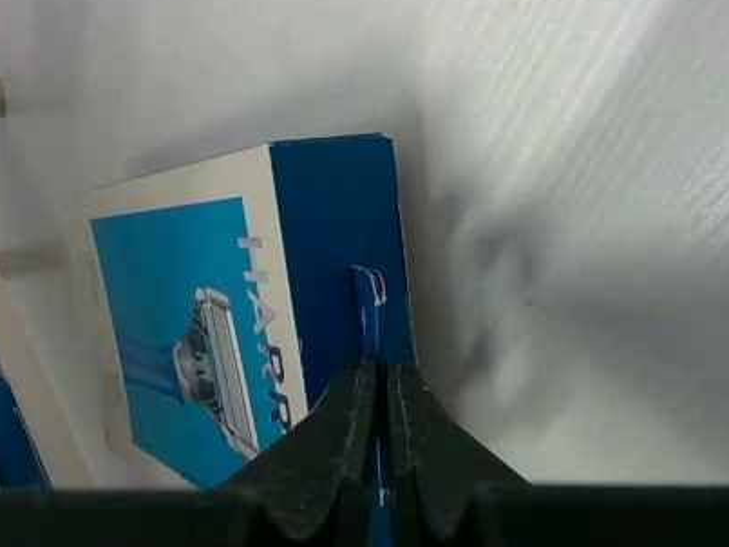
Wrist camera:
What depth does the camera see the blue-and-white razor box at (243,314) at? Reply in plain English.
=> In this image, the depth of the blue-and-white razor box at (243,314) is roughly 18.1 cm.
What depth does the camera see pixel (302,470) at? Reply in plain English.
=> In this image, the depth of pixel (302,470) is roughly 8.7 cm.
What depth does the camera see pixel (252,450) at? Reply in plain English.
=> In this image, the depth of pixel (252,450) is roughly 19.8 cm.
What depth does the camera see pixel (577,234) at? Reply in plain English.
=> In this image, the depth of pixel (577,234) is roughly 14.6 cm.
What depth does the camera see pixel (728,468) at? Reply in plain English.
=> In this image, the depth of pixel (728,468) is roughly 13.0 cm.
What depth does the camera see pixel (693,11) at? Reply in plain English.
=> In this image, the depth of pixel (693,11) is roughly 12.0 cm.
